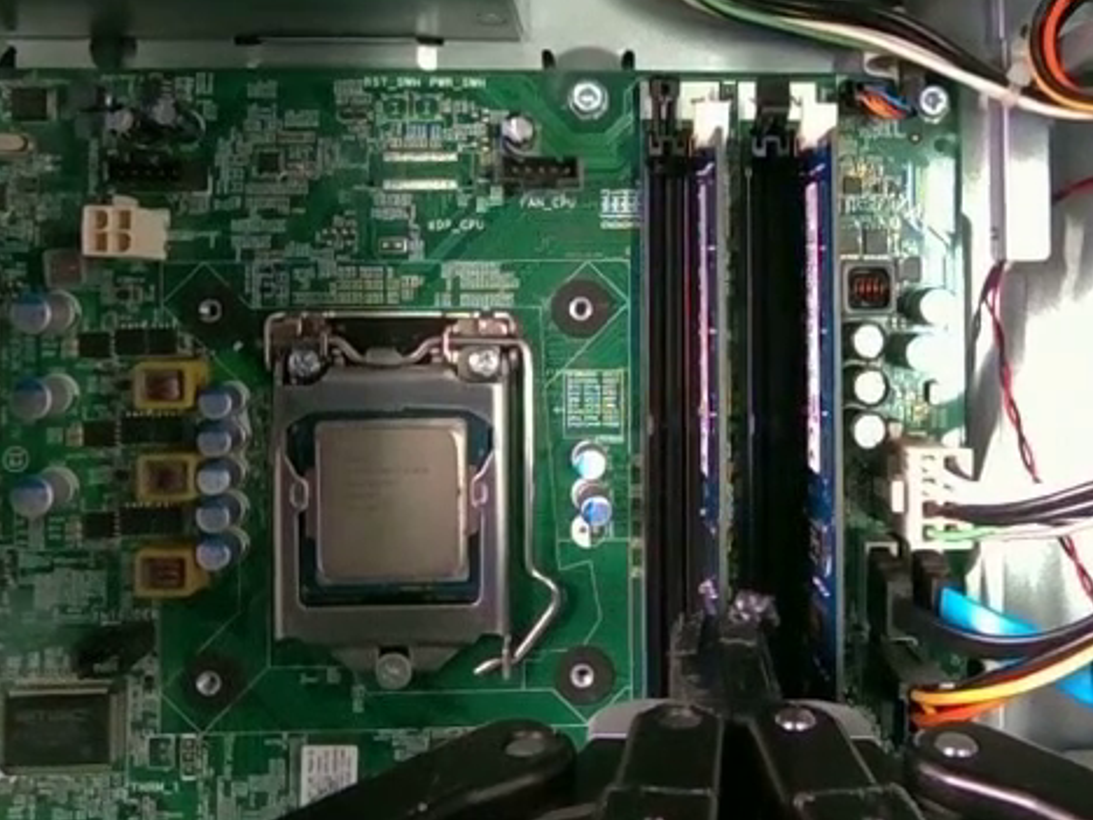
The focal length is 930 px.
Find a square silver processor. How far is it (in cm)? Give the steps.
Pixel: (391, 475)
Edges: (389, 418), (392, 582)
Apparent size = √((392 - 389)² + (582 - 418)²) = 164 px
Physical size ≈ 3.2 cm
Depth = focal length × physical size / apparent size = 930 × 3.2 / 164 = 18.1 cm
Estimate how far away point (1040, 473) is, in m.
0.21
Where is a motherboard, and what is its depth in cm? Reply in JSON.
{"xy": [360, 405], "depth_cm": 18.4}
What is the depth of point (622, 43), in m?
0.20
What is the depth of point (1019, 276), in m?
0.21
